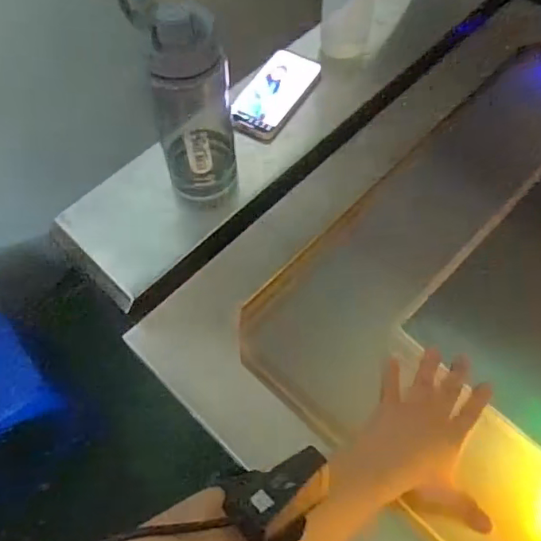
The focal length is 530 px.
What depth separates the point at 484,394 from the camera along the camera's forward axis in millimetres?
608

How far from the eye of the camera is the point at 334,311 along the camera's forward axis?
70.2 centimetres

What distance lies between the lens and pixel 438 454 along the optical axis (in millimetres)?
560

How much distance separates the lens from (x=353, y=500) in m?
0.470

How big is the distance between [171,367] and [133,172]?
0.264 m

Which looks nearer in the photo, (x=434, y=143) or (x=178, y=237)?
(x=178, y=237)

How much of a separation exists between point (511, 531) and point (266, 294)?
0.583 metres

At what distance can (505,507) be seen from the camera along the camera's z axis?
2.893 feet

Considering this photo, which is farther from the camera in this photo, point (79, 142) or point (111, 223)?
point (79, 142)

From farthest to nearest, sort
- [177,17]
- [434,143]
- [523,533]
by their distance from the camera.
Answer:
1. [523,533]
2. [434,143]
3. [177,17]

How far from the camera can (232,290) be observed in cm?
63.9

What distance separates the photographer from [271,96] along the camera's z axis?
0.750 metres

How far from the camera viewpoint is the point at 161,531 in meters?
0.314

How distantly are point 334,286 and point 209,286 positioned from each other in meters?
0.173

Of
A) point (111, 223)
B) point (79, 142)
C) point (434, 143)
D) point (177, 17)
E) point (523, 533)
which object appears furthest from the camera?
point (79, 142)

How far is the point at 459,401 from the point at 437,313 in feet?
1.982

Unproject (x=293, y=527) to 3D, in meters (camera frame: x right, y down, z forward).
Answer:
(0.014, 0.162, 0.347)

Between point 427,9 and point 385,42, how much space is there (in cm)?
10.0

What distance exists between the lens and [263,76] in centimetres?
76.5

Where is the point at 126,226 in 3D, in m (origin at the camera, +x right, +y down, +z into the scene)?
(-0.190, -0.059, 0.687)

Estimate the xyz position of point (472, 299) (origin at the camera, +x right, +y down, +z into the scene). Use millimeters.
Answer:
(423, 59, 1129)

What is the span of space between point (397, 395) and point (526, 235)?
0.594 m

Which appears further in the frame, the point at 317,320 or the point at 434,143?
the point at 434,143
